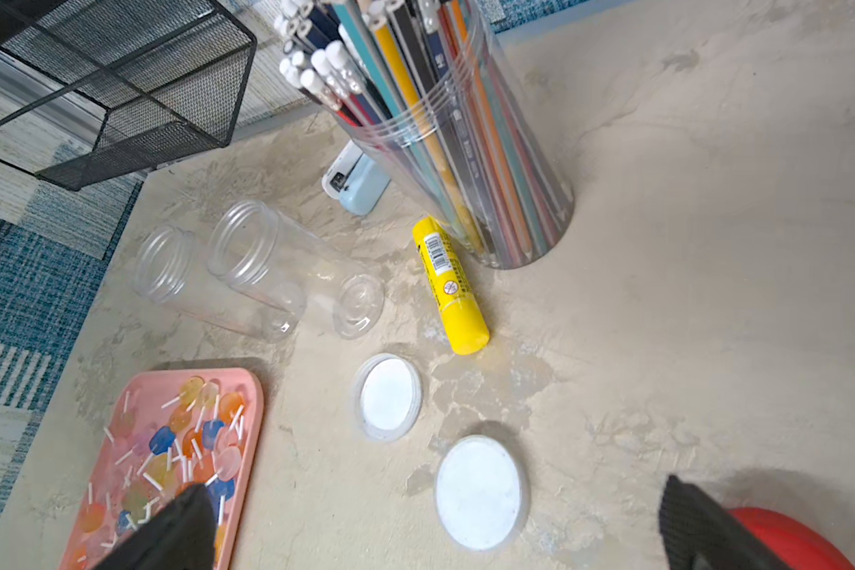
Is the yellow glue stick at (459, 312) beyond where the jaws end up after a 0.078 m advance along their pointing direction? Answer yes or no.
yes

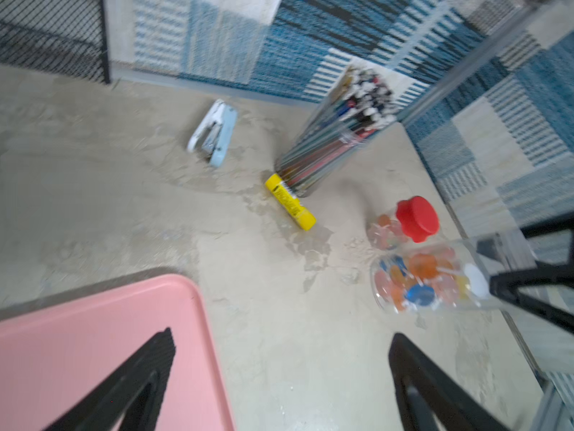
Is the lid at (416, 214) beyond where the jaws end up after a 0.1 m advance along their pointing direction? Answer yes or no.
yes

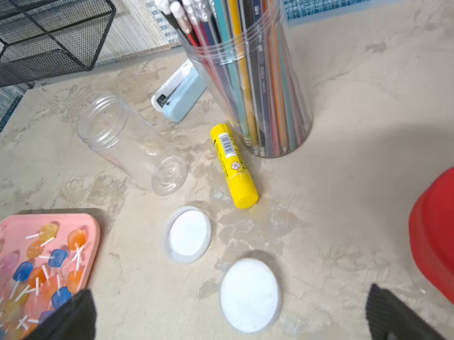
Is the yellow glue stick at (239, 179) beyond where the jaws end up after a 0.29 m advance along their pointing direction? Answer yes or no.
no

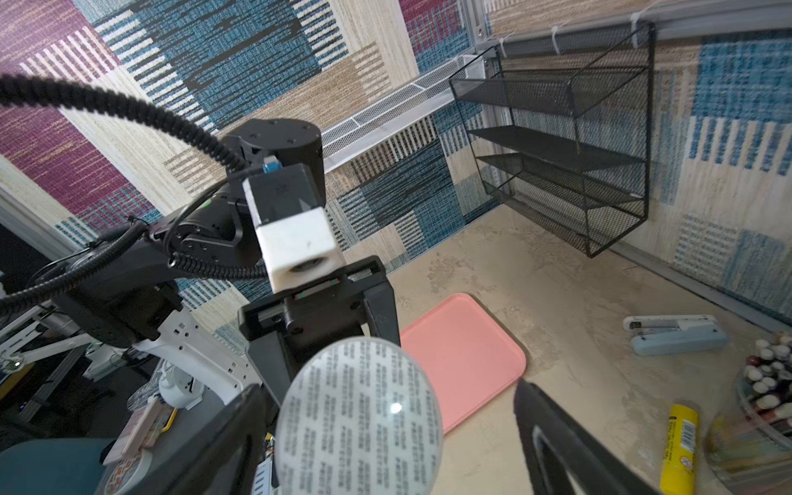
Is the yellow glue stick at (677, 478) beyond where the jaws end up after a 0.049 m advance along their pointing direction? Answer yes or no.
yes

